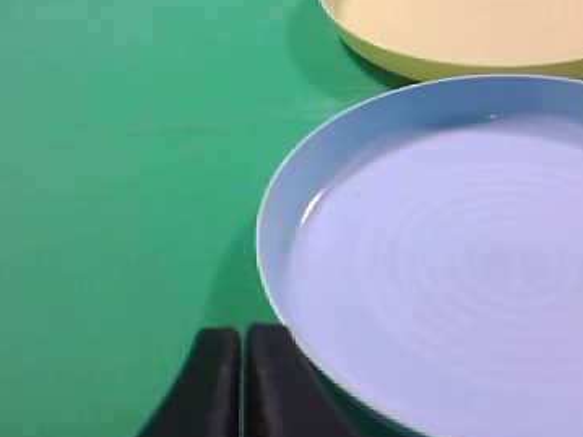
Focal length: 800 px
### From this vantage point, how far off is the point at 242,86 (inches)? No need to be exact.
approx. 17 inches

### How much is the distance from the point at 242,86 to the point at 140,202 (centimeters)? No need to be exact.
approx. 10 centimeters

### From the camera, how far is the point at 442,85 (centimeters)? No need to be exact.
approx. 37 centimeters

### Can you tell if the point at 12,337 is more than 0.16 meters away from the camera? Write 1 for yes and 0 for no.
1

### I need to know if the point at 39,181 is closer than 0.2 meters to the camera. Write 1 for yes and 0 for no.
0

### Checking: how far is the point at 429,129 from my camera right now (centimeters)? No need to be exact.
approx. 37 centimeters

